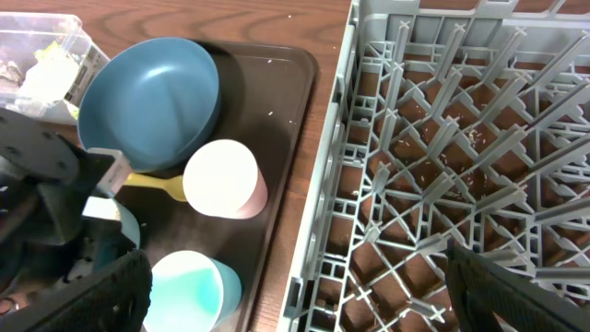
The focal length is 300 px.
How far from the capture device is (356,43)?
342mm

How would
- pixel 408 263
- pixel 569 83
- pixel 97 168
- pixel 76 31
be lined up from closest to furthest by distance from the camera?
1. pixel 97 168
2. pixel 408 263
3. pixel 569 83
4. pixel 76 31

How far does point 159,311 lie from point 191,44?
334 millimetres

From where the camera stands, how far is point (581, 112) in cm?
31.4

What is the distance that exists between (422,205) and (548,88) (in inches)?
7.91

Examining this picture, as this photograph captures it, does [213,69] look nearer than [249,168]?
No

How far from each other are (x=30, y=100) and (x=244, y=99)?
31.3 centimetres

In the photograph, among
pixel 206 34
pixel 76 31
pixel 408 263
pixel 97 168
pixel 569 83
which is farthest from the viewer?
pixel 206 34

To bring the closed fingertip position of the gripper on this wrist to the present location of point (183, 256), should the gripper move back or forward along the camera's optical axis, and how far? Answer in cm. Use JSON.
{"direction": "forward", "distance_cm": 18.0}

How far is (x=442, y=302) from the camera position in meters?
0.287

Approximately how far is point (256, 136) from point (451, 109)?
9.48 inches

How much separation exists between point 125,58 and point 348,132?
337 millimetres

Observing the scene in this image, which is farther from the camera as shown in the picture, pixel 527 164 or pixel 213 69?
pixel 213 69

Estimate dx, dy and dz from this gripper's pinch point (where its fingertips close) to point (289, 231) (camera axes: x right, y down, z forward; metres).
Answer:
(-0.002, 0.041, 0.248)

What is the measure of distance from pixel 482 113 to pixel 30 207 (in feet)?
1.331

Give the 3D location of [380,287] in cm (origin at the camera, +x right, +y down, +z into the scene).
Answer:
(9.0, 12.5, 30.4)

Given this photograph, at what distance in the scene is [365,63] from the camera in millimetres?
387

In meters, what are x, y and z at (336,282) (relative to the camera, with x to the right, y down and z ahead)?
(0.046, 0.122, 0.308)

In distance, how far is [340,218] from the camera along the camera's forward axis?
0.333 m

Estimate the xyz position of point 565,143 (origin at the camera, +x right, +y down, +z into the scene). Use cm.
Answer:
(28.3, -2.2, 30.6)

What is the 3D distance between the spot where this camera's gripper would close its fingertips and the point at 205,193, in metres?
0.207

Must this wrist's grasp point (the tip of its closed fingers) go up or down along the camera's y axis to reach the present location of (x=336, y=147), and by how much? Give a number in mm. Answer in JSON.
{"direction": "up", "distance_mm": 53}

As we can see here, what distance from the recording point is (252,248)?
1.124 feet

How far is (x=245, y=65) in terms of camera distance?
441 mm

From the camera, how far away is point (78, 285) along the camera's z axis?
2.79 inches

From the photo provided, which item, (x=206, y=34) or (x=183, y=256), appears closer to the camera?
(x=183, y=256)

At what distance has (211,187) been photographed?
0.286m
